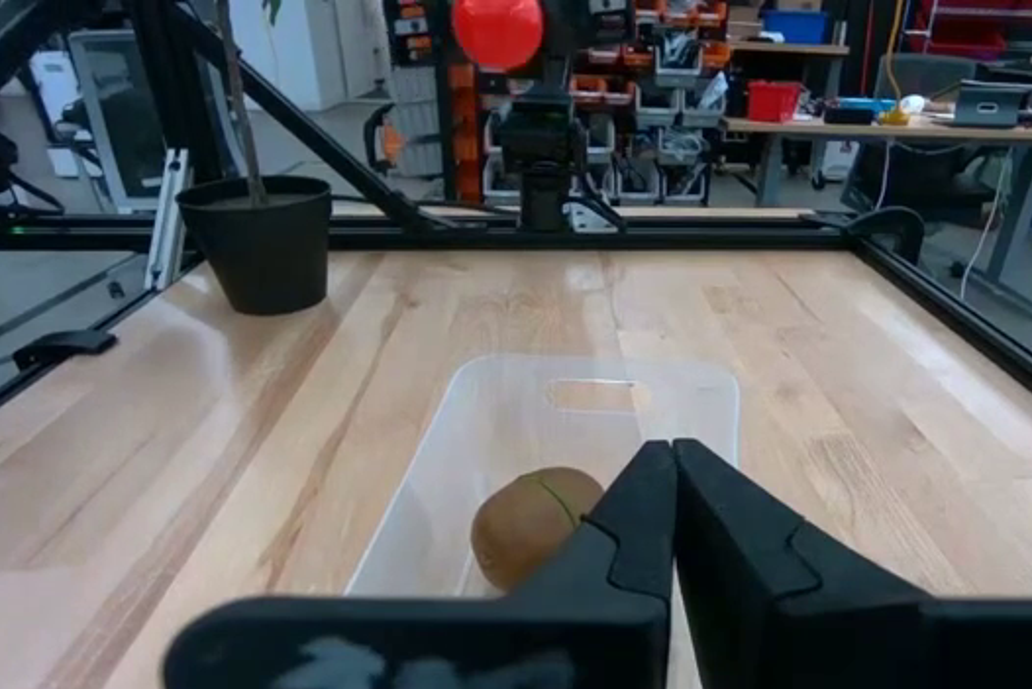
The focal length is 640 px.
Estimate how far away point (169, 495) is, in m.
0.344
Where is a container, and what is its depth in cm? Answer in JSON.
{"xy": [797, 30], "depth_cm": 351.0}
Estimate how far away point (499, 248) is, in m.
0.721
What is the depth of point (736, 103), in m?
2.286
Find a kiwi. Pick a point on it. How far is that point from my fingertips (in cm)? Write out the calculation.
Where the fingertips would meet: at (669, 463), depth ≈ 10.9 cm
Kiwi: at (528, 519), depth ≈ 27.6 cm
Ahead = object depth − fingertip depth = 27.6 − 10.9 = 16.7 cm
Right of the fingertips ≈ -4.5 cm
Down from the fingertips ≈ 5.3 cm
Total distance = √(ahead² + right² + down²) = √(16.7² + (-4.5)² + 5.3²) = 18.1 cm
